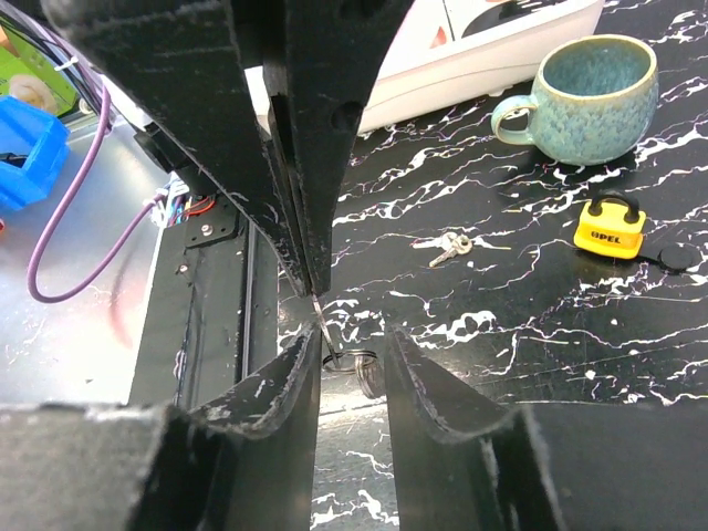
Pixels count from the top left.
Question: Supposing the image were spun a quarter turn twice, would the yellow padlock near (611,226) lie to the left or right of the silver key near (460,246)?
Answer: left

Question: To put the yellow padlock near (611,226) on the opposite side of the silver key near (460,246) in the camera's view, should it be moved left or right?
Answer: left

